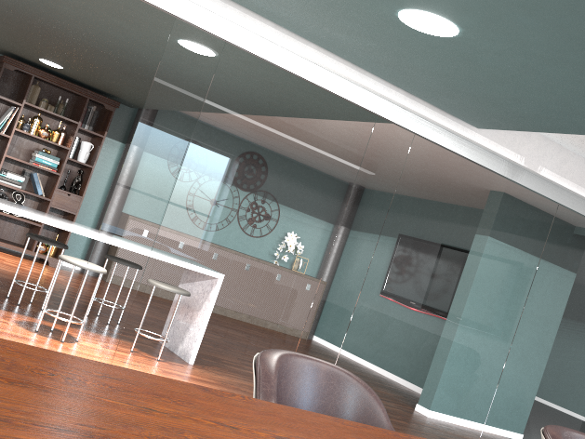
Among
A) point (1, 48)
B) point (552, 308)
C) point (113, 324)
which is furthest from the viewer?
point (1, 48)

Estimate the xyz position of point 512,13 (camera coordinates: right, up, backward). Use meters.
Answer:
(0.76, 0.71, -2.85)

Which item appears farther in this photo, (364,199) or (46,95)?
(46,95)

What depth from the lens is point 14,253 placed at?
9.14m

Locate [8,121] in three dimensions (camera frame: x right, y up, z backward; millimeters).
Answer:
(-3034, 1049, -8758)

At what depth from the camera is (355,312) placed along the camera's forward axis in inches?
182

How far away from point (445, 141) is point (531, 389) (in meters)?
1.83

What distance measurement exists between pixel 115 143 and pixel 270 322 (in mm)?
5976

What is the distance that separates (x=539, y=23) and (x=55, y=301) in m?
4.96

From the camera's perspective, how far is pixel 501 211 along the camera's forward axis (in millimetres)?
5083

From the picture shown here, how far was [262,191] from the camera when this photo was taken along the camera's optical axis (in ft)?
13.9

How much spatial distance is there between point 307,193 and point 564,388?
2.49 m

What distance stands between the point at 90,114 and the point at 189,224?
18.3 feet

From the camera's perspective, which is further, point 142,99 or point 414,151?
point 142,99

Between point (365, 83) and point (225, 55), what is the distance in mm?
783

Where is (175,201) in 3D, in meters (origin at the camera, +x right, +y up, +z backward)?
(-0.57, 0.09, -3.99)

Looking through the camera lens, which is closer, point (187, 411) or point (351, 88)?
point (187, 411)

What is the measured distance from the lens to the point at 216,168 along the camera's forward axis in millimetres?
4077

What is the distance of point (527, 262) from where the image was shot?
526cm

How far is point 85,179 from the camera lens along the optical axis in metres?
9.28

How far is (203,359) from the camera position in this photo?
4189 mm

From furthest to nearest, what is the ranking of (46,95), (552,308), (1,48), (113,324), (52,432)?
(46,95) → (1,48) → (552,308) → (113,324) → (52,432)

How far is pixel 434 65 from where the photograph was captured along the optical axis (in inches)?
149
